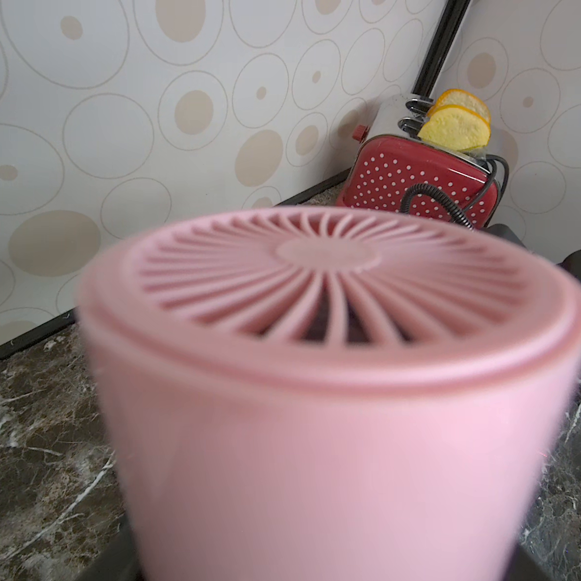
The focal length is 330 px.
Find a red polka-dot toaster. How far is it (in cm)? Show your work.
Pixel: (399, 162)
Edges: (360, 147), (493, 168)
Apparent size = sqrt((493 - 360)^2 + (168 - 147)^2) = 135 px
True size ≈ 21.5 cm
Depth = focal length * true size / apparent size = 330 * 21.5 / 135 = 52.6 cm
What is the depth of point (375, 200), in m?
0.608
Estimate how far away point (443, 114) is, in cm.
52.3
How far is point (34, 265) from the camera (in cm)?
44.3
